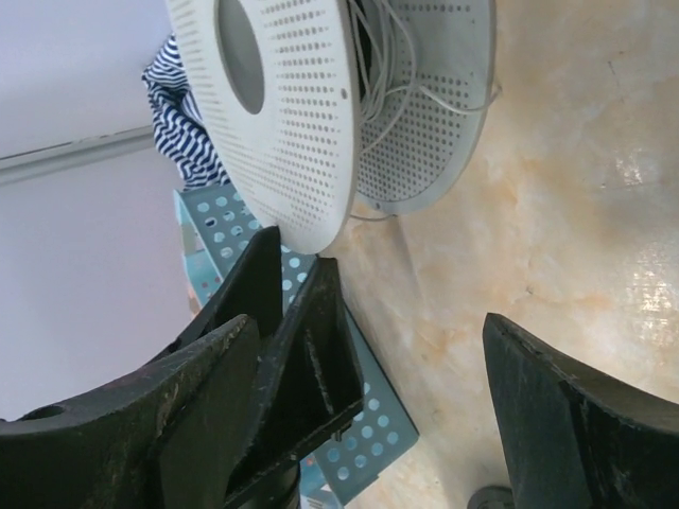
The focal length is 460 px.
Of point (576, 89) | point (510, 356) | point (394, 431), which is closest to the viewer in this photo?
point (510, 356)

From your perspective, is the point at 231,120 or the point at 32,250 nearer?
the point at 231,120

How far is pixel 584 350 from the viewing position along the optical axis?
0.184 m

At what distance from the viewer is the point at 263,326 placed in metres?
0.272

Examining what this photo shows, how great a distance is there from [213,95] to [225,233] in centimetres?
14.1

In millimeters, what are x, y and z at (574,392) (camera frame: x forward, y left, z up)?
(80, -43, -25)

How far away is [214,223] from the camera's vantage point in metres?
0.391

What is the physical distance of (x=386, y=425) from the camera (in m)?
0.361

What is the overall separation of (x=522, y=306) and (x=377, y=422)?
0.637ft

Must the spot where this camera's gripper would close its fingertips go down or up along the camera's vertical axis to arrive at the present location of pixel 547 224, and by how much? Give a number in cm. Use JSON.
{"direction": "up", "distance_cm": 3.4}

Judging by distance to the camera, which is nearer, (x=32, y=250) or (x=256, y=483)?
(x=256, y=483)

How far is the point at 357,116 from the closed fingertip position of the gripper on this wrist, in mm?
67

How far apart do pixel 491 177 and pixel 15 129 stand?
628 millimetres

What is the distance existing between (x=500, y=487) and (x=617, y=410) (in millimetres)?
260

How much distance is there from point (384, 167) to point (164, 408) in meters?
0.206

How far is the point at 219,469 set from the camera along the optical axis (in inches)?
4.44

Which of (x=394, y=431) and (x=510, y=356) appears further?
(x=394, y=431)

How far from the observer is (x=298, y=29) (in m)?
0.156

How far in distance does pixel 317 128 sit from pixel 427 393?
0.226 m

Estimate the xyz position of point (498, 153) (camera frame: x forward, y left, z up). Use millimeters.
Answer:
(187, -67, 43)

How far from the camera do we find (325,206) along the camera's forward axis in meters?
0.195

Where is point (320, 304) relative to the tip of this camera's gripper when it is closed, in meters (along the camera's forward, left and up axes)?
(0.080, 0.019, -0.003)

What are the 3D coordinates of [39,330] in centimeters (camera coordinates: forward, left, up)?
(74.1, 45.6, -11.6)

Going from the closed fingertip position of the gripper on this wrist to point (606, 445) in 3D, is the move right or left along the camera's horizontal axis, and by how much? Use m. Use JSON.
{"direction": "right", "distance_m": 0.030}

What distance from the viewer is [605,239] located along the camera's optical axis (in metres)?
0.157

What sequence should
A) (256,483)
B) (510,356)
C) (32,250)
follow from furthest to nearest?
(32,250)
(256,483)
(510,356)

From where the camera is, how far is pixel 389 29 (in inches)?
8.51
